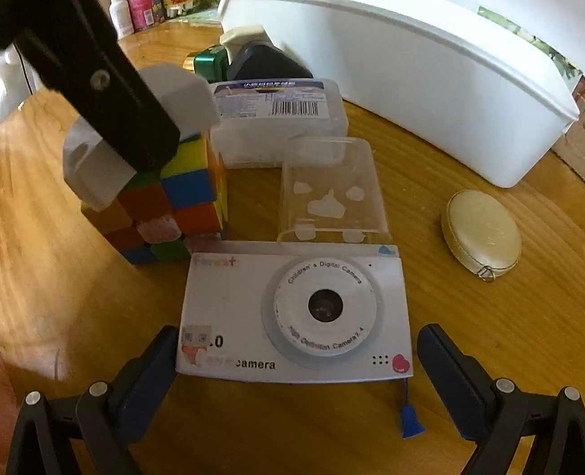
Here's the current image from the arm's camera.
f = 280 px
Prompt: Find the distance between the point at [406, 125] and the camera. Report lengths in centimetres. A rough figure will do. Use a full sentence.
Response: The point at [406, 125] has a depth from the camera of 18 centimetres.

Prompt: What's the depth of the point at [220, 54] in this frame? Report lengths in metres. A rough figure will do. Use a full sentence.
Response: From the viewpoint of this photo, the point at [220, 54] is 0.18 metres away.

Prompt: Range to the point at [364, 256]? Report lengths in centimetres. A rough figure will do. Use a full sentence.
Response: Seen from the camera, the point at [364, 256] lies at a depth of 11 centimetres.

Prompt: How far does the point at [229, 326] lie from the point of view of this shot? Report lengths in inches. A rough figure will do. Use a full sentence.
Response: The point at [229, 326] has a depth from the camera of 4 inches.

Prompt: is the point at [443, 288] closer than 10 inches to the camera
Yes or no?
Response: Yes.

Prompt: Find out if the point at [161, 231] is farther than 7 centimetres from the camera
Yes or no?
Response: Yes.

